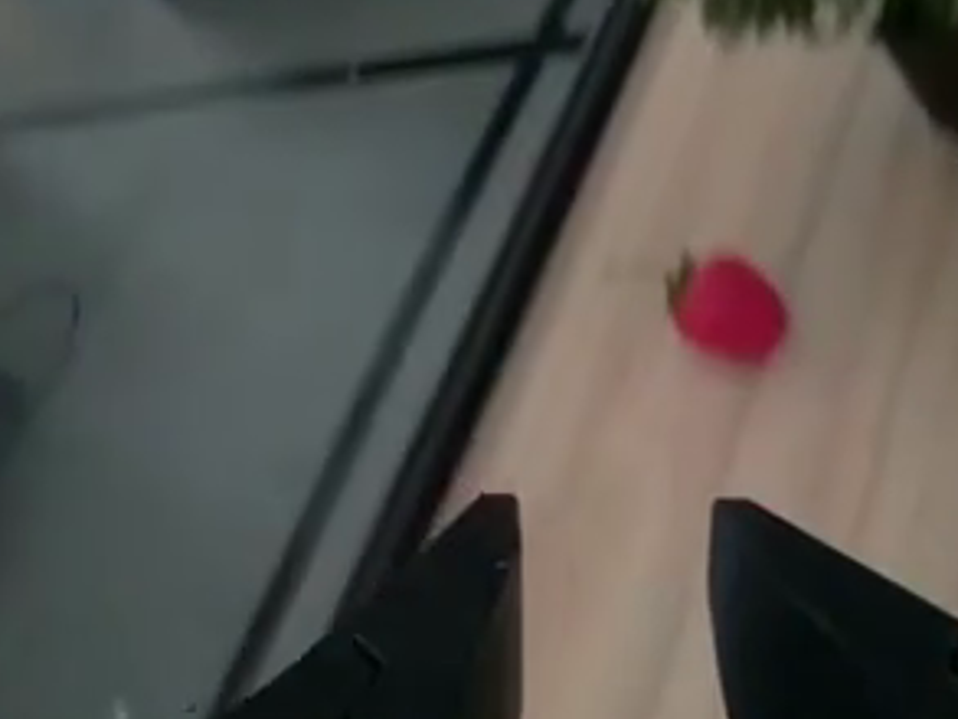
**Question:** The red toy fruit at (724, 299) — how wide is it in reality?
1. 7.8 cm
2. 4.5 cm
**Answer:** 2. 4.5 cm

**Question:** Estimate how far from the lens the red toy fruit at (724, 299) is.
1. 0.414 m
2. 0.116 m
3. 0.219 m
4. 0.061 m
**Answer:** 1. 0.414 m

